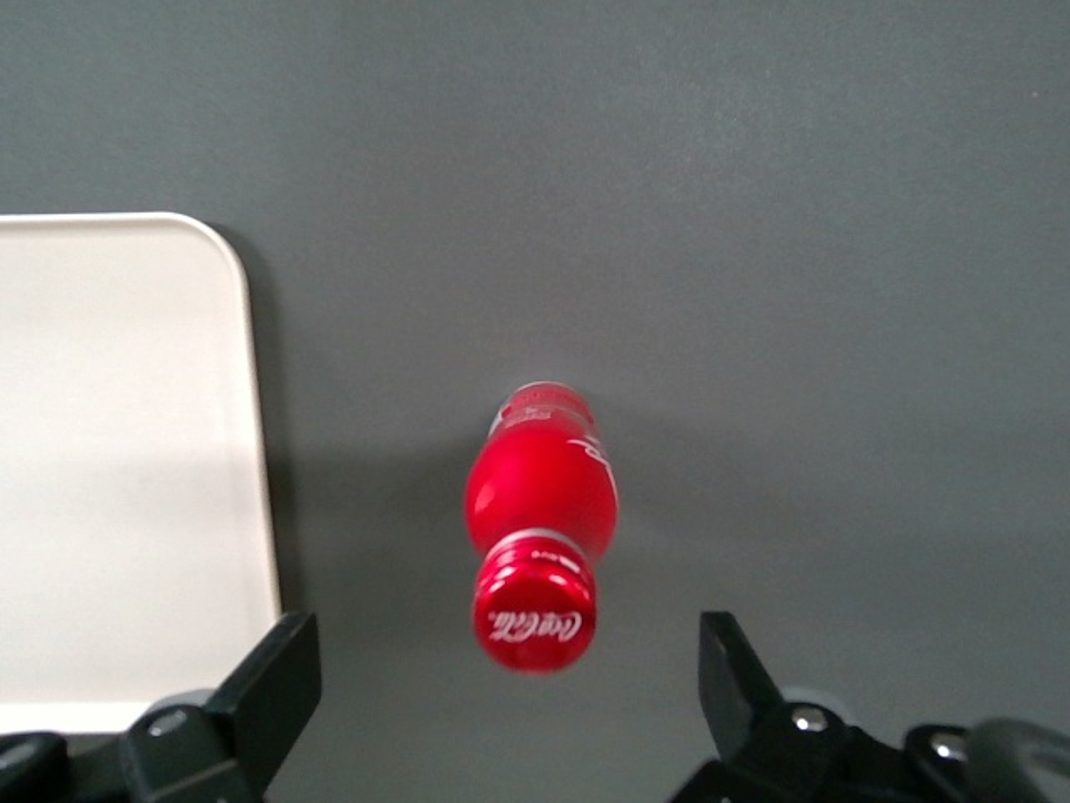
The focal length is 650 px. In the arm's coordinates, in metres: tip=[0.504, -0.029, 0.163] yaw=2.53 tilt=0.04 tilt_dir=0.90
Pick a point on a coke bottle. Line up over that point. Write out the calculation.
Coke bottle: pixel (539, 522)
Going straight down, the gripper lands at: (502, 623)
Offset right in the image: about 0.010 m
Offset up in the image: about 0.019 m
Image right, in the arm's axes = (cos(yaw), sin(yaw)) = (cos(2.53), sin(2.53)) = (-0.819, 0.574)
Image up, in the arm's axes = (-sin(yaw), cos(yaw)) = (-0.574, -0.819)
Move = offset right * image right + offset up * image up = 0.010 * (-0.819, 0.574) + 0.019 * (-0.574, -0.819) = (-0.019, -0.010) m
New position = tip + move = (0.504, -0.029) + (-0.019, -0.010) = (0.485, -0.039) m
Length of the move = sqrt((-0.019)^2 + (-0.010)^2) = 0.021 m
Lined up to begin with (within 0.02 m)? 0.021 >= 0.02, so no
